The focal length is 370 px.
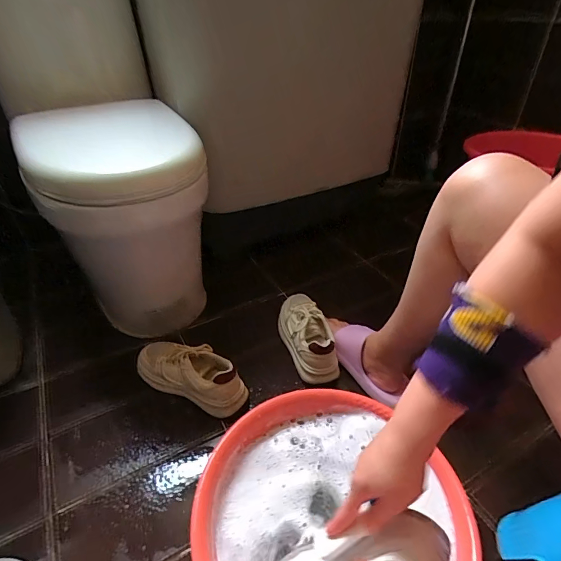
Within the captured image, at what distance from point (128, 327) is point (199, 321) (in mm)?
171

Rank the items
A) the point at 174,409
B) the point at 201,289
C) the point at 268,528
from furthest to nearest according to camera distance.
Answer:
the point at 201,289, the point at 174,409, the point at 268,528

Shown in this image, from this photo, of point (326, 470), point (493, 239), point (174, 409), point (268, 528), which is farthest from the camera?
point (174, 409)

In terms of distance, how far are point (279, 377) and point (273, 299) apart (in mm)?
208

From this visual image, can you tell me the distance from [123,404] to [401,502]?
59.2 cm

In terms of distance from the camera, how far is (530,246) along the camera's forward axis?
0.991 ft

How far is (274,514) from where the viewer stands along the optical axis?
0.522 metres

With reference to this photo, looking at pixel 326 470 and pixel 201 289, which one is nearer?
pixel 326 470

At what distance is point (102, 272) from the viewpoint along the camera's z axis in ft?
2.437

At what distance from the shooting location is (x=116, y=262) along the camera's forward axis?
28.68 inches

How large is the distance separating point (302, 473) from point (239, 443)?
10.5 cm

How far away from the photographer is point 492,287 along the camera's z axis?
12.60 inches

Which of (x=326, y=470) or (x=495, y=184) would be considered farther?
(x=326, y=470)

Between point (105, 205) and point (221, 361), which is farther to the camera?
point (221, 361)

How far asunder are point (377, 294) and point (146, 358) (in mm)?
641

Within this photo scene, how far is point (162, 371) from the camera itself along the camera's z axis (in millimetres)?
742

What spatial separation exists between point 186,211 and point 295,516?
1.721 ft

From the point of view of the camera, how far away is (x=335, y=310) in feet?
3.457

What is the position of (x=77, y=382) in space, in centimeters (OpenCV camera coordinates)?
(-45.4, 22.7, 82.7)

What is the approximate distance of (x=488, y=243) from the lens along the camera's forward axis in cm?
45.7

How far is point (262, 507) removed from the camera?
530 mm

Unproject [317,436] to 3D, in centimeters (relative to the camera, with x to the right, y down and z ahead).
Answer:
(6.0, 25.4, 60.0)

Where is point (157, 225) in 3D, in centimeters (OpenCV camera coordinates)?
(-22.5, -10.0, 67.5)
